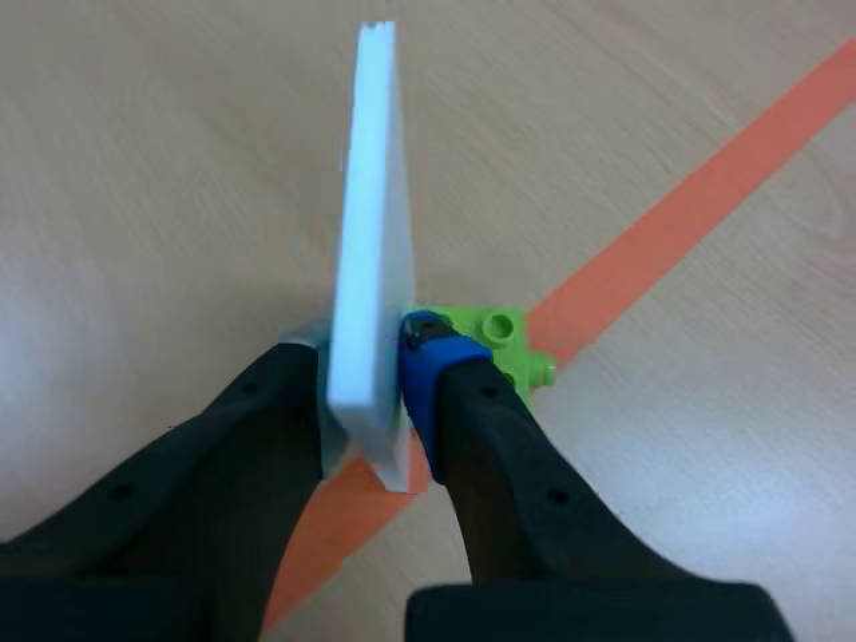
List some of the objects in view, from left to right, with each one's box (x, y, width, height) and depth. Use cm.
orange tape strip: [263, 39, 593, 590], 15.1 cm
green plastic toy block: [417, 306, 139, 99], 13.3 cm

